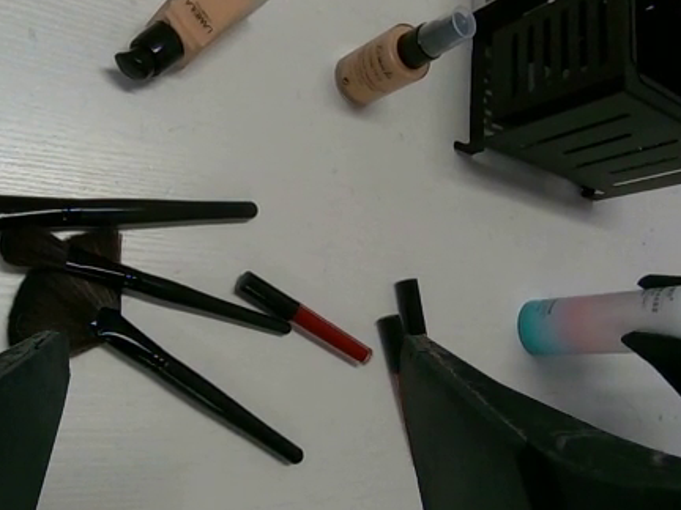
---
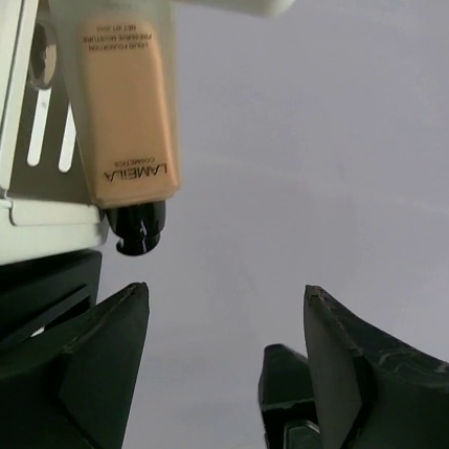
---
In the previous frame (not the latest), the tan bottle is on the left.
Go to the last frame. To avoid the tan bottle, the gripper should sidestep right.
